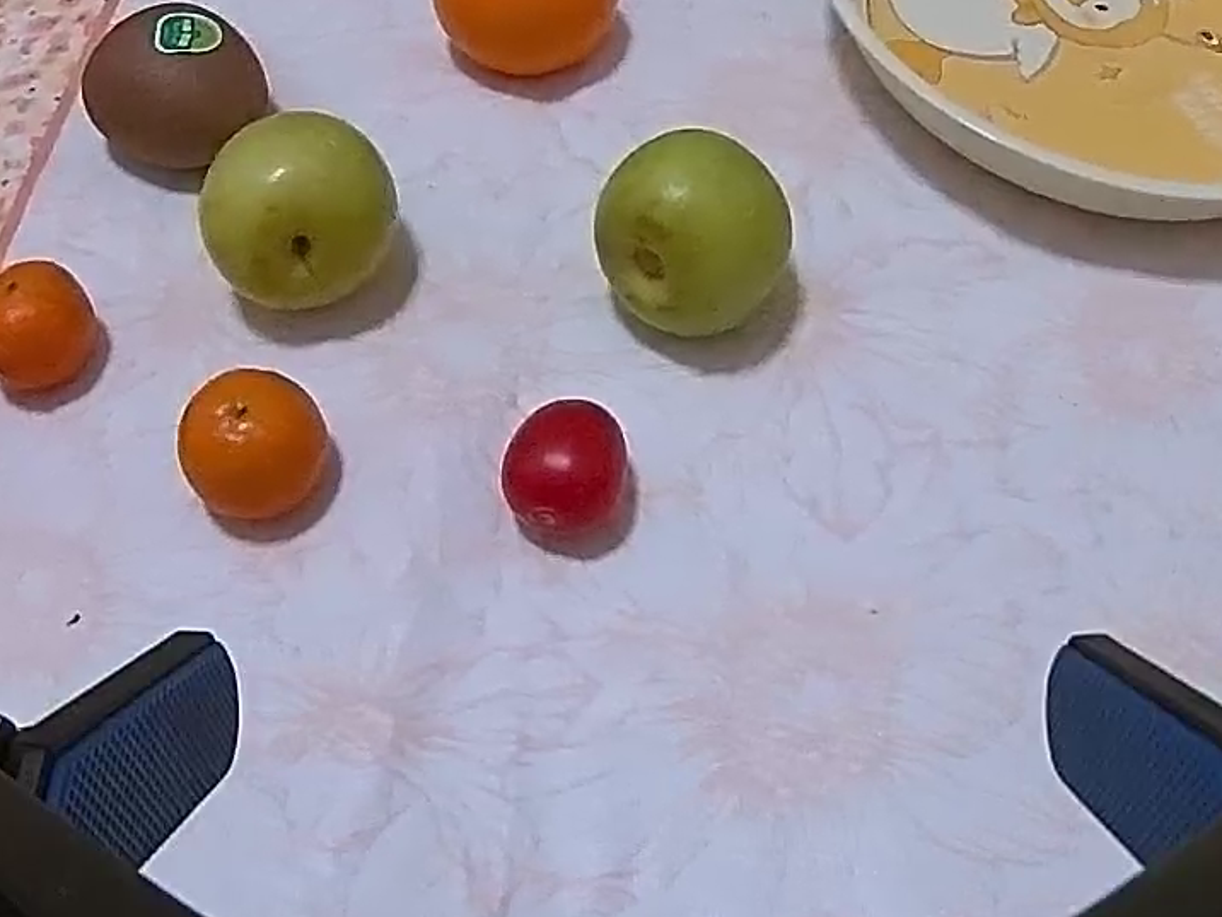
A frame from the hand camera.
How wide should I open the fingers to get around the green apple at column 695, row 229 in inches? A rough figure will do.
From the image, the width of the green apple at column 695, row 229 is estimated at 2 inches.
